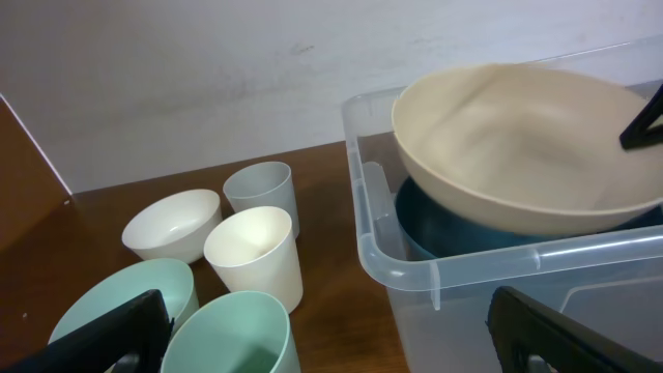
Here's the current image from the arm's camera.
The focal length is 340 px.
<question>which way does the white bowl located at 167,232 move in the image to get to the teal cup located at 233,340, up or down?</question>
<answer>down</answer>
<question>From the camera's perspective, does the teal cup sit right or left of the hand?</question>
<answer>left</answer>
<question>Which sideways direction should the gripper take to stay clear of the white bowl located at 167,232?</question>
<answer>right</answer>
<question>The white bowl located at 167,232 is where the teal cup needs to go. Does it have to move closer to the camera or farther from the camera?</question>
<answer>farther</answer>
